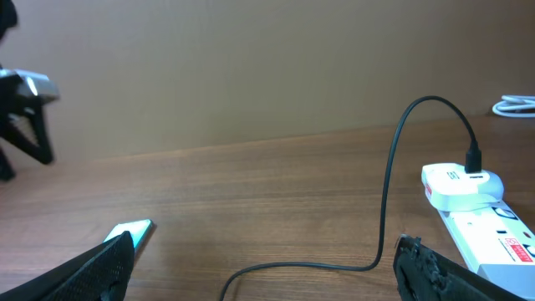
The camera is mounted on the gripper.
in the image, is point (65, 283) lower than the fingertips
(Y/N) Y
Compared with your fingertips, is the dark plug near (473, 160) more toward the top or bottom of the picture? Top
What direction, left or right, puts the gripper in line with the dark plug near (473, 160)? Right
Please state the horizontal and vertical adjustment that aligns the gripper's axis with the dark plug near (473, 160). 24.7 cm to the right, 7.4 cm down
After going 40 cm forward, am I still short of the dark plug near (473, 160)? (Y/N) N
